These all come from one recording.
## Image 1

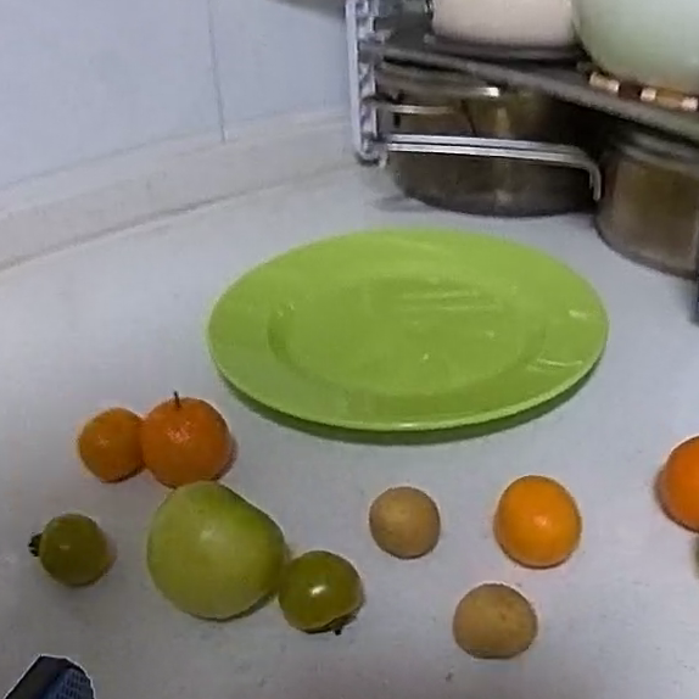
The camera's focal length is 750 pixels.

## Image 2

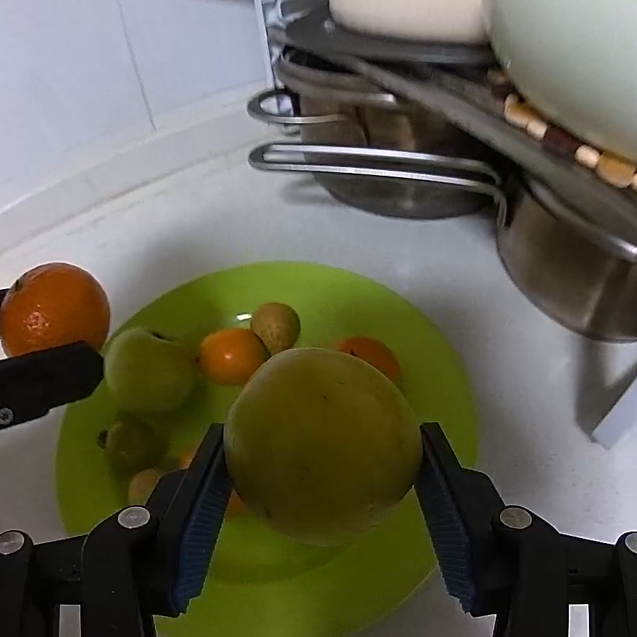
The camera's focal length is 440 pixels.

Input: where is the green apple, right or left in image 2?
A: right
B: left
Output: B: left
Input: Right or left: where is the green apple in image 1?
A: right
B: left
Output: B: left
